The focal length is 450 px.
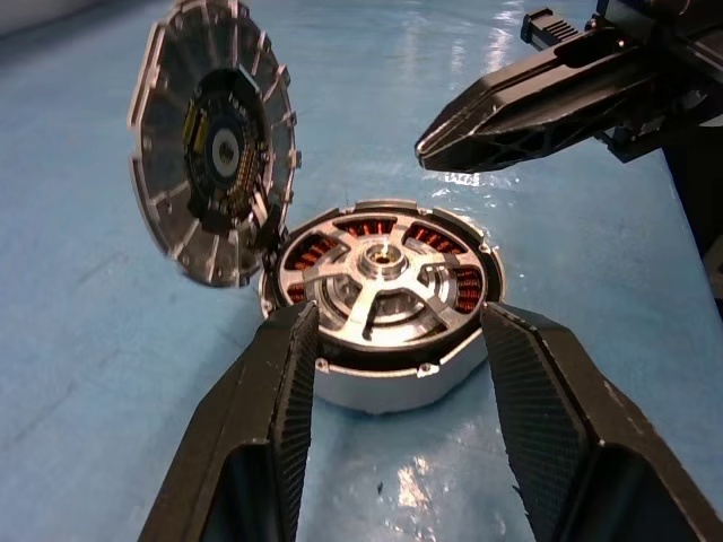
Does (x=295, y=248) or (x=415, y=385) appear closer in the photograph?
(x=415, y=385)

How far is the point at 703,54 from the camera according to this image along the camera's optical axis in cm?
12.0

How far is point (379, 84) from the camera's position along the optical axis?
0.395 meters

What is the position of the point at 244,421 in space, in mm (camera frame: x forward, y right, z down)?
(65, -17, 22)

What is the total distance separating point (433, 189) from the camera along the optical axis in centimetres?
27.1

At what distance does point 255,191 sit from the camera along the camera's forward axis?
0.170 metres

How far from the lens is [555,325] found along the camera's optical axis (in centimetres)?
8.4

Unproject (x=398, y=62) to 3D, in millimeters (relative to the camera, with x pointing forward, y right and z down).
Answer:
(435, 36, -209)

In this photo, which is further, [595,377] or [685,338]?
[685,338]

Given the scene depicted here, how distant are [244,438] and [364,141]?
0.920 ft

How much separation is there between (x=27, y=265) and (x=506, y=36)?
496 millimetres

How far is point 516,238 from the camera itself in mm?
234

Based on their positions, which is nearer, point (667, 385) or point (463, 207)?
point (667, 385)

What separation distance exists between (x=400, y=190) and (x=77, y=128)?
26.7 centimetres

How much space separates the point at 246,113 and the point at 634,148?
136 mm

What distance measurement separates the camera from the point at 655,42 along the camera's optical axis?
127 millimetres

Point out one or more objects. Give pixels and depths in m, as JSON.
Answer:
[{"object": "spoked rotor", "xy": [382, 268], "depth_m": 0.169}]

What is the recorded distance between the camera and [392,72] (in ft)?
1.362
